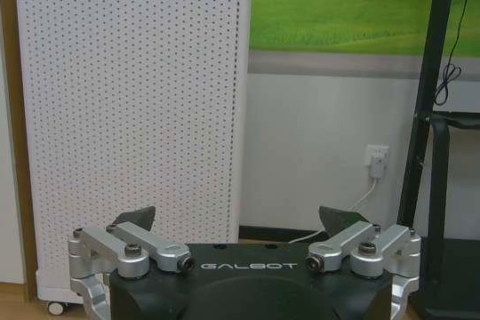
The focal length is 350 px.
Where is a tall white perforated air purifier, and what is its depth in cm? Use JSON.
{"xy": [134, 1], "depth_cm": 79.3}
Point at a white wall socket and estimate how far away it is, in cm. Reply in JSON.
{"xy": [373, 149], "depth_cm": 134.5}
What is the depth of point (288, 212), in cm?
144.1
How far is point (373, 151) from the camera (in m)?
1.345
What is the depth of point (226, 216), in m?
0.893
